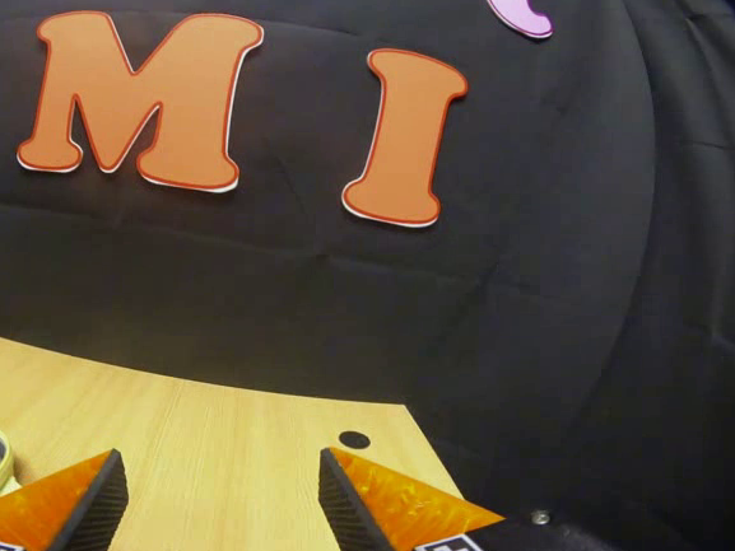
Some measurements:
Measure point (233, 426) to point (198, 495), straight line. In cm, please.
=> 16.8 centimetres
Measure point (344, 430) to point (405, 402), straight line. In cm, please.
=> 16.6 centimetres
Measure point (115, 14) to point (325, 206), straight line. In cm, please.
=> 47.7 centimetres
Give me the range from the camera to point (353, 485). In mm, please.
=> 124 millimetres
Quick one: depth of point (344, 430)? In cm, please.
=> 63.1 centimetres
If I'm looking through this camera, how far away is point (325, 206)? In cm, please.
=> 58.9 centimetres
